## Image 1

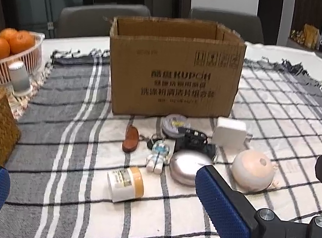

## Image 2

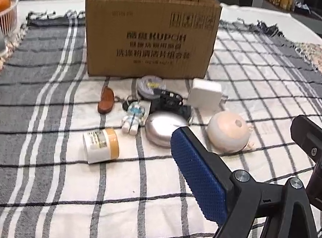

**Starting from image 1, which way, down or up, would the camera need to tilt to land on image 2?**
Down.

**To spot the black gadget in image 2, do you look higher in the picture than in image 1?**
Yes.

